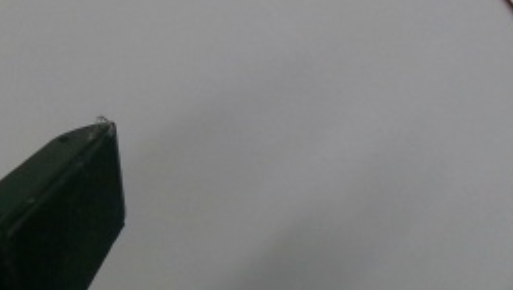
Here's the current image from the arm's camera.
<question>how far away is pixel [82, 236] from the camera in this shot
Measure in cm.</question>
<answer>~8.2 cm.</answer>
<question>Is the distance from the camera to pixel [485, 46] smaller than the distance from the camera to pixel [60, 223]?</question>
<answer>Nope.</answer>
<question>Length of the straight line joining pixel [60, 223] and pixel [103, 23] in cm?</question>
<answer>~17.3 cm.</answer>
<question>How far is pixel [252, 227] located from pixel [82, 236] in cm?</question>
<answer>~7.9 cm.</answer>
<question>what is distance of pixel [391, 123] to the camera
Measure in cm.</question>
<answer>~16.9 cm.</answer>
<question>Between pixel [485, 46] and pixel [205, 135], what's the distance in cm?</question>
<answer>~12.4 cm.</answer>
